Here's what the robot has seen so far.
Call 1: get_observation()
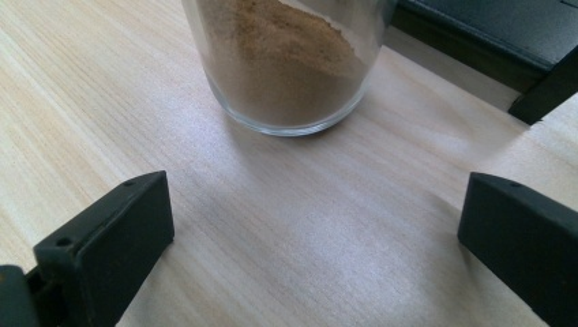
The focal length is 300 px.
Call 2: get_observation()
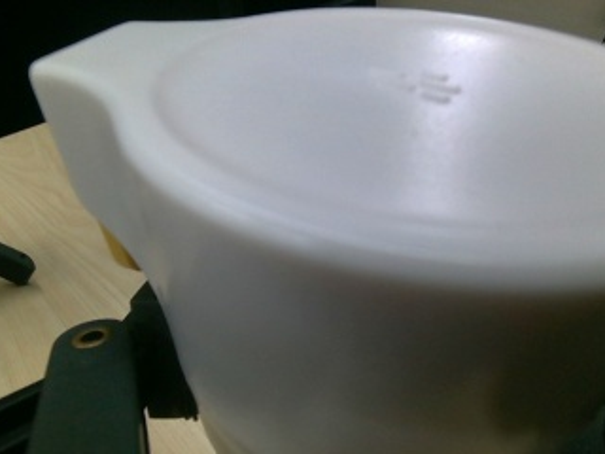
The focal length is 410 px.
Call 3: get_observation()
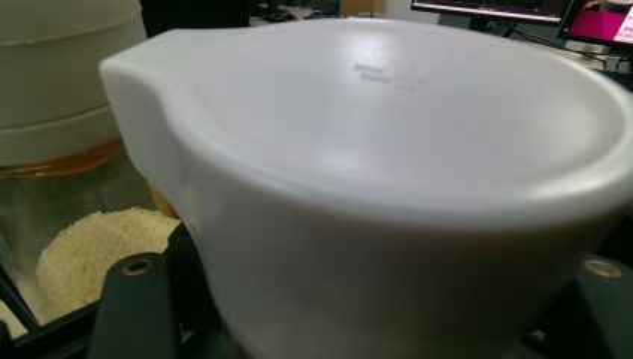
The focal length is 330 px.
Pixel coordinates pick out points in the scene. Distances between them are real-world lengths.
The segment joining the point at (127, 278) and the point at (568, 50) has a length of 1935 millimeters.
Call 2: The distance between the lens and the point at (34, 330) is 231 millimeters.
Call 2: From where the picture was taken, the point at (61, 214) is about 321 millimeters away.
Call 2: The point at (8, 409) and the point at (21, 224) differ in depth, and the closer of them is the point at (8, 409).
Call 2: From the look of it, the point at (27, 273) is 253 millimeters from the camera.
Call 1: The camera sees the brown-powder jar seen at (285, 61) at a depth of 107 millimeters.
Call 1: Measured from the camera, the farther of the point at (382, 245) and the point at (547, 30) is the point at (547, 30).
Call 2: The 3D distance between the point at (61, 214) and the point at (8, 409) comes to 177 millimeters.
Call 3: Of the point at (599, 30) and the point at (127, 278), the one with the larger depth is the point at (599, 30).
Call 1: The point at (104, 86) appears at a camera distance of 164 millimeters.
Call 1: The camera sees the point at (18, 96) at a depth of 159 millimeters.
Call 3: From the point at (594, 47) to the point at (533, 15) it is 299 millimeters.
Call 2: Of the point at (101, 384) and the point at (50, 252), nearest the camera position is the point at (101, 384).
